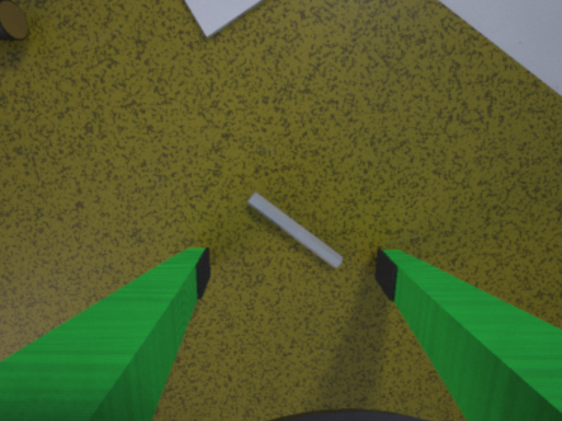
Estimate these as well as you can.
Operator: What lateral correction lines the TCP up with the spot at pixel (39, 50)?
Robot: left: 107 mm
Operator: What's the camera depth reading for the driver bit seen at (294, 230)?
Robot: ~128 mm
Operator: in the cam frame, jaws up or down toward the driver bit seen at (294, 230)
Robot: up
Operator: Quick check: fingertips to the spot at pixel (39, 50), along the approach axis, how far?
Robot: ~7 mm
